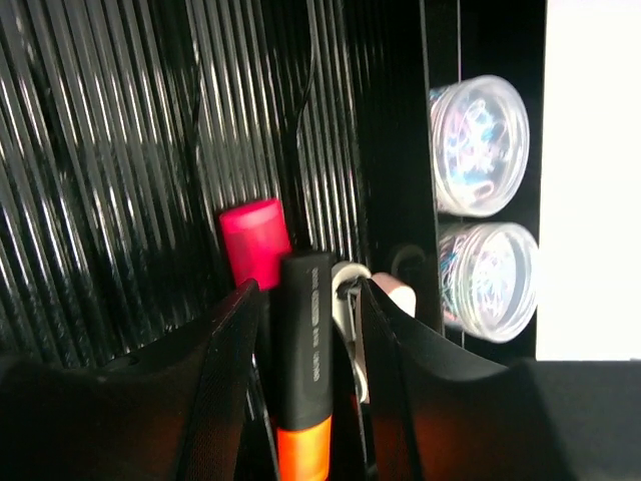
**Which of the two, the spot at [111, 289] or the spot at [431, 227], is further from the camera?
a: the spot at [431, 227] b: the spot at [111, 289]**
a

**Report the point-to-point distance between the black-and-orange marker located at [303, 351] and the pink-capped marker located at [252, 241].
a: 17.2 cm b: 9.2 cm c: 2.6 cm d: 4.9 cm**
d

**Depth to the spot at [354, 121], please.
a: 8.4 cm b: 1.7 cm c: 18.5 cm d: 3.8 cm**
c

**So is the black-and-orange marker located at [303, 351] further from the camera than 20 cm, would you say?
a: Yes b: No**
b

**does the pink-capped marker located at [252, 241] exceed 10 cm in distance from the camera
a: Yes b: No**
a

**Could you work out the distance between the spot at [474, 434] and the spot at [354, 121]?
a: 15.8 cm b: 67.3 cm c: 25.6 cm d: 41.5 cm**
a

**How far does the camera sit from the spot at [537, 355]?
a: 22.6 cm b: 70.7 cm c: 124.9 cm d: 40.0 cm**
a

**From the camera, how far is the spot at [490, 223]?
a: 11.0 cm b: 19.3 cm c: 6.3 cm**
b

